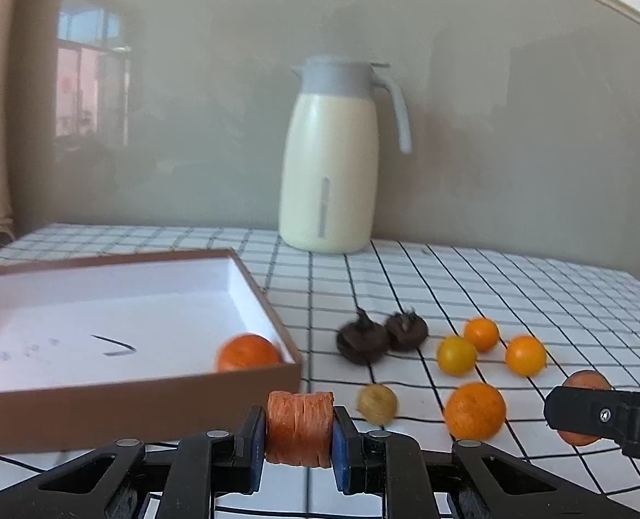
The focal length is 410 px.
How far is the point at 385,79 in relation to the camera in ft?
1.675

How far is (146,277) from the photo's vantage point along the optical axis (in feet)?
1.214

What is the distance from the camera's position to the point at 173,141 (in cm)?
61.3

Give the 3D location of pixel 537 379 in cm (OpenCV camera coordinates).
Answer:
(18.6, 9.5, 30.3)

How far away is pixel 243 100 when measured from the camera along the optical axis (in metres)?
0.599

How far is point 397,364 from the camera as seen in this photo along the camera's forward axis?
0.313 m

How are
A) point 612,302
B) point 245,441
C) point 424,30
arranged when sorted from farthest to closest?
point 424,30, point 612,302, point 245,441

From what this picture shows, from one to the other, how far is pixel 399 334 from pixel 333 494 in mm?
163

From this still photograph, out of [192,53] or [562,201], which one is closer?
[192,53]

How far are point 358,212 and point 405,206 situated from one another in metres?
0.138

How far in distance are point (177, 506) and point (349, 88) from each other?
0.514m

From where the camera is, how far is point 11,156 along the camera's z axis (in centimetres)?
59.4

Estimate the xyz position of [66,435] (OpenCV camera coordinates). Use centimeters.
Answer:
(-14.0, 9.3, 17.9)

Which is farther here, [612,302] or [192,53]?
[192,53]

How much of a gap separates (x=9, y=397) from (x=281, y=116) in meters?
0.544

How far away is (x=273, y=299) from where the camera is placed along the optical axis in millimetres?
405

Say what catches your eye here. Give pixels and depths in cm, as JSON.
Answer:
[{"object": "ribbed orange fruit", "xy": [299, 428], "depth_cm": 12.7}, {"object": "brown box", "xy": [78, 410], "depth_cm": 17.7}, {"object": "shiny wall", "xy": [544, 147], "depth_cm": 62.3}]

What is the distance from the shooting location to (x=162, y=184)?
63.2 cm
